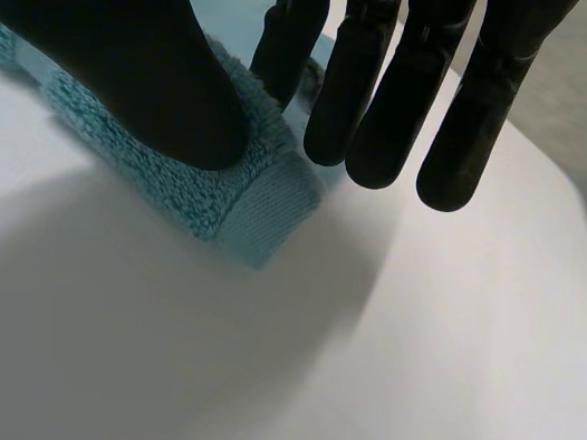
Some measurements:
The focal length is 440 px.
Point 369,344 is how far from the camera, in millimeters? 172 millimeters
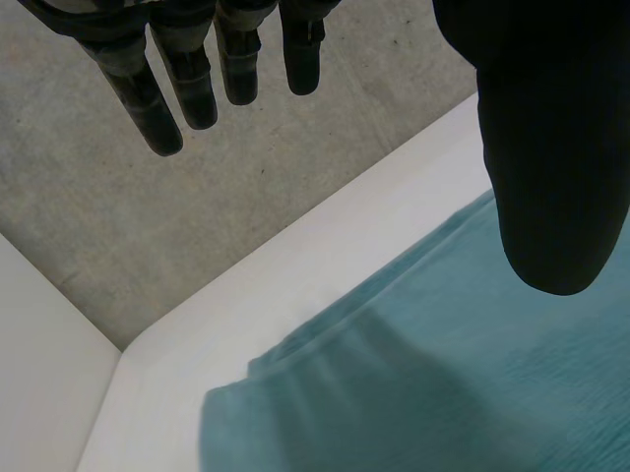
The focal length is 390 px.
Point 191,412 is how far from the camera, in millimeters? 349 millimeters
